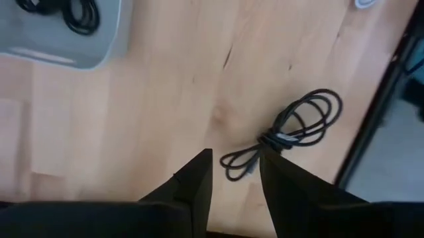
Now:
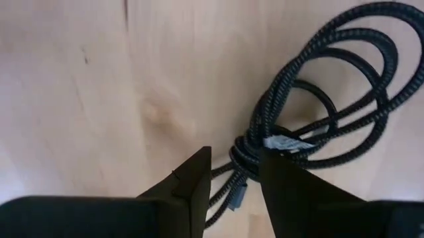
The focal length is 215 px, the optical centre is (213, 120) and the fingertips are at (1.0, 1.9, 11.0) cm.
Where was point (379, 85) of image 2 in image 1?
[325, 118]
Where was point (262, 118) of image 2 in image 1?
[279, 124]
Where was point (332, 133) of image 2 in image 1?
[304, 135]
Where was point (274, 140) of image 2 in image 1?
[281, 135]
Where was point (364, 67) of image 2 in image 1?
[319, 110]
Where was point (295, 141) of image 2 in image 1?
[289, 136]
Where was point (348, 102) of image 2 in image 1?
[311, 123]
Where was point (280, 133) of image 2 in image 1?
[284, 133]
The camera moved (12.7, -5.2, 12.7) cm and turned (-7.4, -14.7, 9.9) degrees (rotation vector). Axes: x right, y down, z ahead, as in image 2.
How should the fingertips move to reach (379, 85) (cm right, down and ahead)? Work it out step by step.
Match in image 1: (325, 118)
Lens distortion: small
Without the rotation = (325, 118) rotated by (7.4, 14.7, -9.9) degrees = (405, 58)
Disparity in y = 58 - 85 = -27 px
Pixels from centre = 58 - 120 = -62 px
Depth = (focal length * move down - pixels from centre * move ahead) / disparity = (215 * (-5.2) - (-62) * 12.7) / (-27) = (-1118 - (-787.4)) / (-27) = -330.6 / (-27) = 12.2 cm
Right of the camera = (x - centre x) * depth / focal length = (379 - 213) * 12.2 / 215 = 9.4 cm
Down from the camera = (y - centre y) * depth / focal length = (85 - 120) * 12.2 / 215 = -2.0 cm
From the fingertips = (right, down, depth) - fingertips = (9.4, -2.0, 12.2) - (1.0, 1.9, 11.0) = (8.4, -3.9, 1.2) cm
Would the fingertips close on that exact spot? no
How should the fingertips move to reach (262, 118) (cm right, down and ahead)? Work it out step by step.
Match in image 1: (279, 124)
Lens distortion: small
Without the rotation = (279, 124) rotated by (7.4, 14.7, -9.9) degrees = (344, 77)
Disparity in x = 344 - 262 = 82 px
Pixels from centre = 344 - 213 = 131 px
Depth = (focal length * move right - pixels from centre * move ahead) / disparity = (215 * 12.7 - 131 * 12.7) / 82 = (2730.5 - 1663.7) / 82 = 1066.8 / 82 = 13.0 cm
Right of the camera = (x - centre x) * depth / focal length = (262 - 213) * 13.0 / 215 = 3.0 cm
Down from the camera = (y - centre y) * depth / focal length = (118 - 120) * 13.0 / 215 = -0.1 cm
From the fingertips = (right, down, depth) - fingertips = (3.0, -0.1, 13.0) - (1.0, 1.9, 11.0) = (2.0, -2.0, 2.0) cm
Would the fingertips close on that exact spot? no
